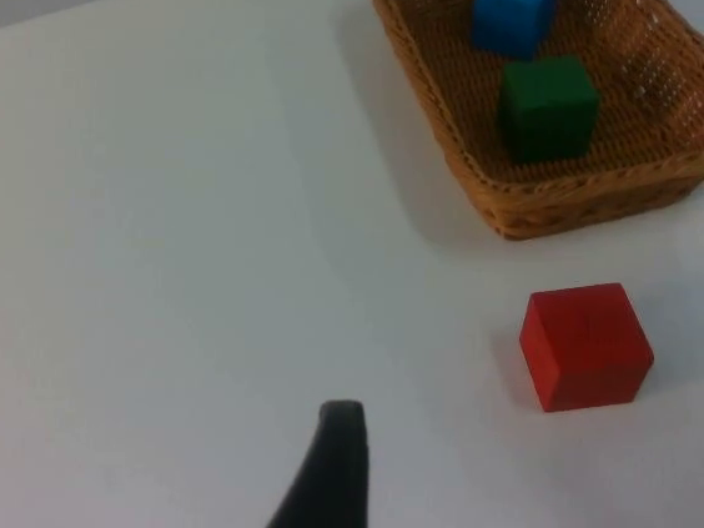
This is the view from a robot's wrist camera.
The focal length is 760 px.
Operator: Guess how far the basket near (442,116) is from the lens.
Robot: Around 49.0cm.
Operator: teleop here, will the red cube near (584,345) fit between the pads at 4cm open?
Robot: No.
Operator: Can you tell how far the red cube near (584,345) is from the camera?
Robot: Around 39.6cm.
